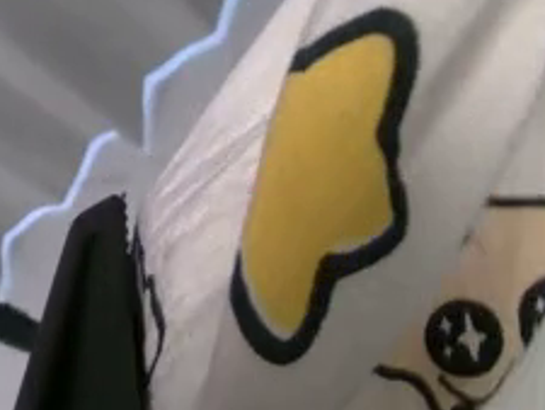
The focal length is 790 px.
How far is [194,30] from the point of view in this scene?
57.02 inches

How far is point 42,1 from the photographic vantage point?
49.18 inches

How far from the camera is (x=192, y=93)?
144.4 centimetres

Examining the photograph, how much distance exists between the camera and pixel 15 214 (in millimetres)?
1454

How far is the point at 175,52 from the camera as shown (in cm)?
147.1
